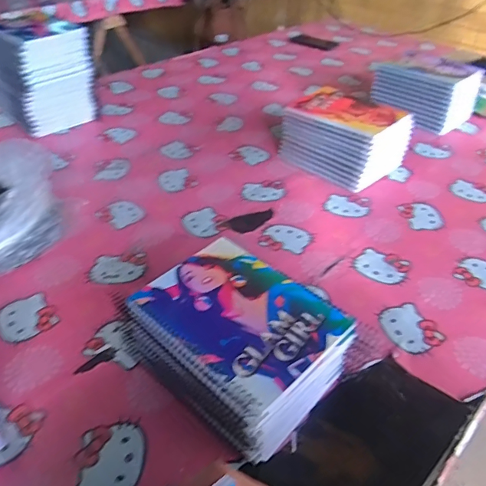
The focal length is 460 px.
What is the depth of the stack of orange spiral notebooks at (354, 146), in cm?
93.2
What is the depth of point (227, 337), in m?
0.458
